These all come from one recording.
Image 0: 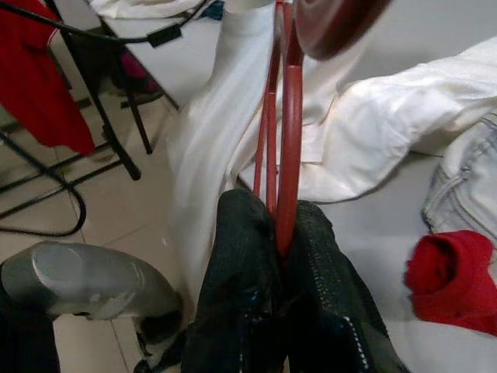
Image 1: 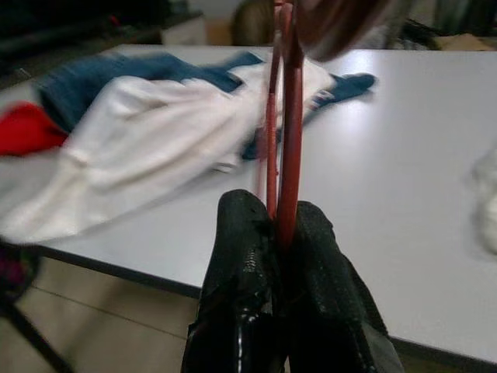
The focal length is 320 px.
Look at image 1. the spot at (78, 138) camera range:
0.321 m
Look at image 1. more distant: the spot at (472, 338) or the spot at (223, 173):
the spot at (223, 173)
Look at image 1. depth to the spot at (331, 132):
0.397 m
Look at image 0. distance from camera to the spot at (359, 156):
0.289 m
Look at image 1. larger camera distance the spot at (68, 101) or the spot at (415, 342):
the spot at (68, 101)
